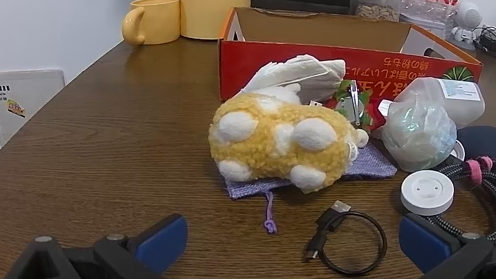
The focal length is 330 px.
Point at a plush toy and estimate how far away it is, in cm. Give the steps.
Location: (262, 133)
Edges: (211, 124), (359, 147)
Size in the image = √((359 - 211)² + (147 - 124)²) = 150 px
Physical size ≈ 9.7 cm
Depth = focal length × physical size / size in the image = 330 × 9.7 / 150 = 21.3 cm
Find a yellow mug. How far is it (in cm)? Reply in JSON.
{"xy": [151, 21], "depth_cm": 52.2}
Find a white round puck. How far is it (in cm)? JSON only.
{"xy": [428, 192], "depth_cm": 22.3}
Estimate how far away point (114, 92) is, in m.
0.37
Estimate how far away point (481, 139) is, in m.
0.30
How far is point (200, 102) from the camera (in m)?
0.36
